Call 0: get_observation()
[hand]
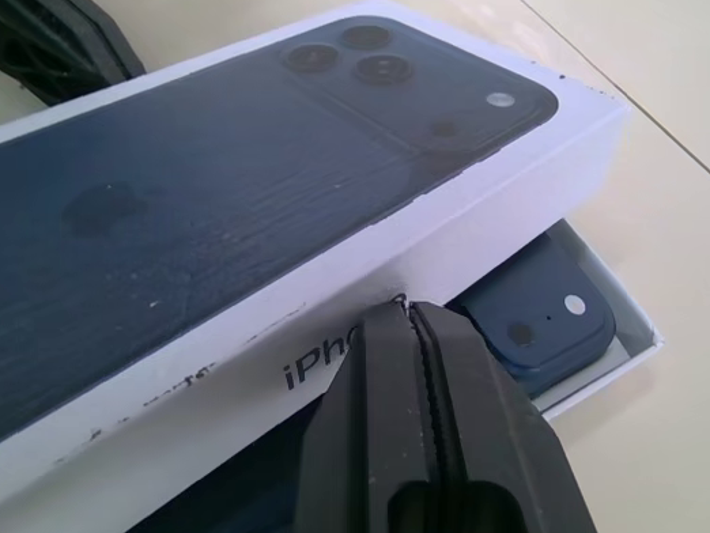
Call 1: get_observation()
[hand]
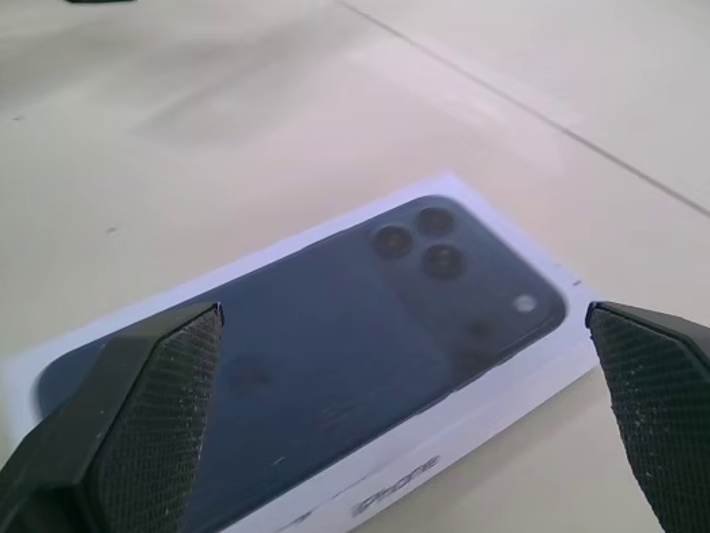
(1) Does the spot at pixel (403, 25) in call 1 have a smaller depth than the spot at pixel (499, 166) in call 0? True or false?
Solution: False
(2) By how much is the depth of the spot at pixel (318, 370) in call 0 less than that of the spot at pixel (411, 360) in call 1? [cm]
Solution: 5.1 centimeters
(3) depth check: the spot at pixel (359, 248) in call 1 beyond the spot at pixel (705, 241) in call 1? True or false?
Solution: False
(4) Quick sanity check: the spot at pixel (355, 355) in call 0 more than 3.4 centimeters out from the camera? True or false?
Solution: True
